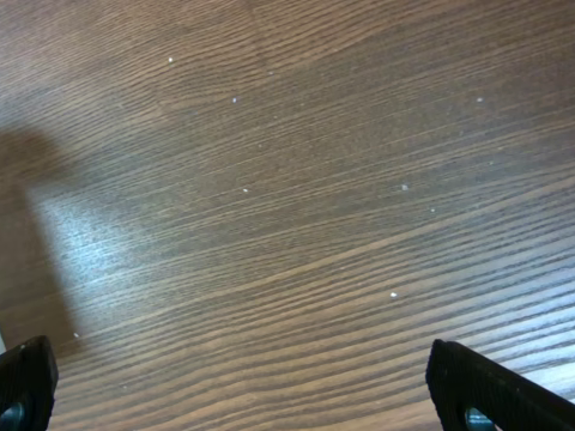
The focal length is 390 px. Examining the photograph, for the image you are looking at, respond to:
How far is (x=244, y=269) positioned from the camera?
0.255m

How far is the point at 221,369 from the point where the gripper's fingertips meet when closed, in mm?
183

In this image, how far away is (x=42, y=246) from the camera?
10.25 inches

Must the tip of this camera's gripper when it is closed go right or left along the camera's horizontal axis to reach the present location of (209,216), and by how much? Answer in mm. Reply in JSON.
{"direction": "left", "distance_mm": 43}

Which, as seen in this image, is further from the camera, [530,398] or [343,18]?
[343,18]

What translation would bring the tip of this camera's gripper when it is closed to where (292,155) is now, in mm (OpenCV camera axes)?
(12, -73, 156)

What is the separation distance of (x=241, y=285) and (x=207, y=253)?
3.1 centimetres

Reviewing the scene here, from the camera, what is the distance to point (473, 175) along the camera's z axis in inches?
9.70

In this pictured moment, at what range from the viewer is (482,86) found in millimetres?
243

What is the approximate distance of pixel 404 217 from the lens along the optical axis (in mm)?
249

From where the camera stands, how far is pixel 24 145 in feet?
0.843

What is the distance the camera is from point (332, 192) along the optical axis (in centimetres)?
25.0

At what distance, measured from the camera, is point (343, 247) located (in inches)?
9.92

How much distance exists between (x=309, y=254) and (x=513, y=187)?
5.07 inches

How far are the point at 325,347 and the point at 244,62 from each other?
19.2 centimetres

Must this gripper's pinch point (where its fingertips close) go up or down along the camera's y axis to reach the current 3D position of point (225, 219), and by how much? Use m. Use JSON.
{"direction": "up", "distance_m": 0.032}

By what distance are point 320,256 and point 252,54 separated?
0.137m

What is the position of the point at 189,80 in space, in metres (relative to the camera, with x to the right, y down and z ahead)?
(-0.065, -0.089, 0.250)

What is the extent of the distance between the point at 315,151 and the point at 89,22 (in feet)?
0.582

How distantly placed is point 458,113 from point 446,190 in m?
0.048

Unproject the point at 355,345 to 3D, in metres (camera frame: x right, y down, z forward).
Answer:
(0.043, 0.084, 0.255)

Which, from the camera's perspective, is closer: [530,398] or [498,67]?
[530,398]

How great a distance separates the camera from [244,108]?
0.250 metres

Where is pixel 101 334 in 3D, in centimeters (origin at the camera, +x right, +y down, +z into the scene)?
(-13.1, 8.4, 26.2)

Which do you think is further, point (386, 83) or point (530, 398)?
point (386, 83)
